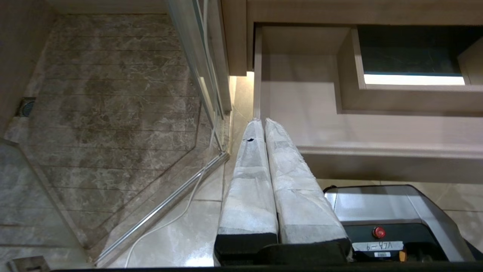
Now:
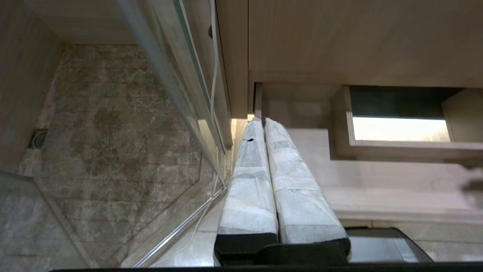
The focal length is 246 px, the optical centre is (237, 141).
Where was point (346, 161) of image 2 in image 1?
[354, 114]
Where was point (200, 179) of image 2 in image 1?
[197, 146]
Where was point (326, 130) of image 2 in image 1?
[332, 84]
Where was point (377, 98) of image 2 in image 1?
[385, 55]
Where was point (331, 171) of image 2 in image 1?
[338, 126]
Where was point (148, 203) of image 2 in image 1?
[140, 171]
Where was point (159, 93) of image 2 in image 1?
[154, 61]
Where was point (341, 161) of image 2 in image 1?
[349, 115]
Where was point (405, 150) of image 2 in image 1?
[420, 97]
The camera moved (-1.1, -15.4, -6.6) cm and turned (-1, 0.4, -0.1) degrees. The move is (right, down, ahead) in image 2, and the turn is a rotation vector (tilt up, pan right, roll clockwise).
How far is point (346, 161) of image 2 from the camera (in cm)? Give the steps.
Same point in image 1: (354, 114)
Lens distortion: small
Corrected for the turn = (354, 114) rotated by (1, -0.4, 0.1) degrees = (352, 110)
Shift in y = 110 - 161 = -51 px
Pixels from centre = 110 - 141 = -31 px
Depth = (focal length * move down - pixels from centre * move ahead) / shift = (246 * (-15.4) - (-31) * (-6.6)) / (-51) = (-3788.4 - 204.6) / (-51) = -3993 / (-51) = 78.3 cm
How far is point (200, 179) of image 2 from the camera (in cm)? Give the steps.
Same point in image 1: (197, 146)
Lens distortion: small
Corrected for the turn = (197, 146) rotated by (1, -0.4, 0.1) degrees = (195, 142)
Shift in y = 142 - 179 = -37 px
Pixels from centre = 142 - 141 = 1 px
Depth = (focal length * move down - pixels from centre * move ahead) / shift = (246 * (-15.4) - 1 * (-6.6)) / (-37) = (-3788.4 - (-6.6)) / (-37) = -3781.8 / (-37) = 102.2 cm
